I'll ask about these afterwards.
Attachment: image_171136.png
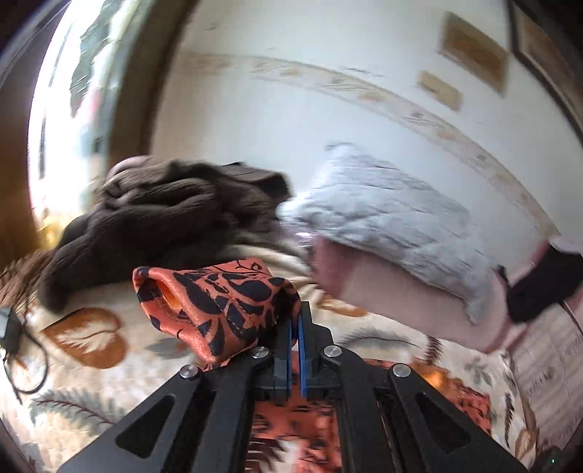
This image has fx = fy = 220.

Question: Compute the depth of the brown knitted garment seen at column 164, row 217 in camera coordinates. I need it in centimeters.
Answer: 33.5

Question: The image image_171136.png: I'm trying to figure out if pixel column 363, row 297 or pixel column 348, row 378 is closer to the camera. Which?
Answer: pixel column 348, row 378

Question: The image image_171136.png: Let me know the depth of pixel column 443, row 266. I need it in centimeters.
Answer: 43.1

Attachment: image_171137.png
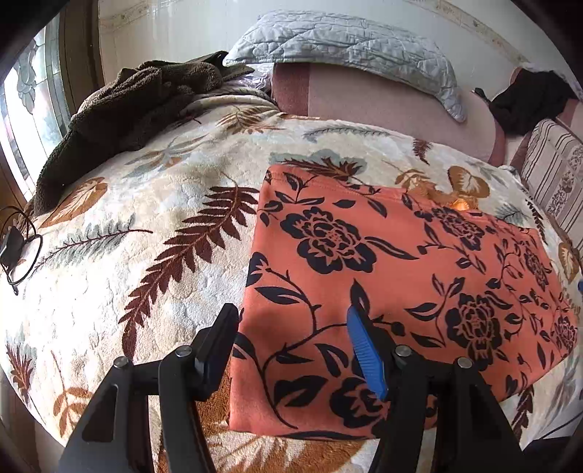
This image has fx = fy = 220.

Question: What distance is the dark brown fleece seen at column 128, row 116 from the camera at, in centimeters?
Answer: 30.7

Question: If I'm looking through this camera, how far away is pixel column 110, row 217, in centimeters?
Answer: 21.5

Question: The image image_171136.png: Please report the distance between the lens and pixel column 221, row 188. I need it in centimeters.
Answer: 47.6

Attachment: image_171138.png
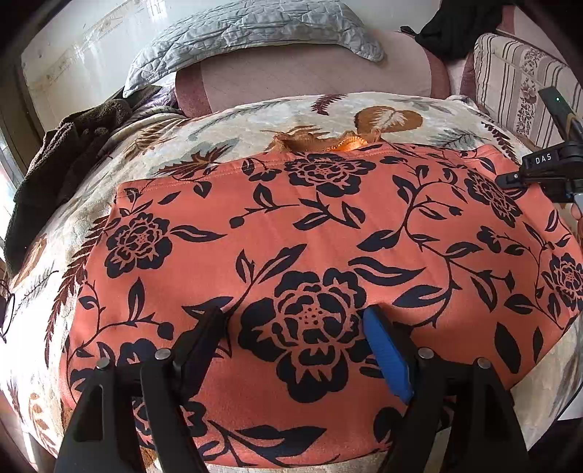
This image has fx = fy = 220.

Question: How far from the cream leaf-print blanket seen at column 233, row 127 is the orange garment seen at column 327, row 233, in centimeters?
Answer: 30.3

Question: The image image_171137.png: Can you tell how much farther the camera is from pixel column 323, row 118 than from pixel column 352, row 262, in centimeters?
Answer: 30.4

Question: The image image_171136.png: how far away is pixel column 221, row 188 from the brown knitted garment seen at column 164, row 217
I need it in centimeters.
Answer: 17.5

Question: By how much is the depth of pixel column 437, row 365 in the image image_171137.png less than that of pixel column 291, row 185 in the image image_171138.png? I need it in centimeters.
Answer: 10.8

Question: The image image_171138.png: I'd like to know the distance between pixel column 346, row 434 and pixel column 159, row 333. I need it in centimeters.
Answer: 11.2

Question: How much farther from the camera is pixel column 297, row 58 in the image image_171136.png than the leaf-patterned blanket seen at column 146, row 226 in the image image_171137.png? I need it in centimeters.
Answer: 39.8

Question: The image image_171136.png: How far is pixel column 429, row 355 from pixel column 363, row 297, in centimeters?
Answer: 24.1

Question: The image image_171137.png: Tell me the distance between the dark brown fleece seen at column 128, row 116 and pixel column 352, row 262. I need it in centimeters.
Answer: 49.7

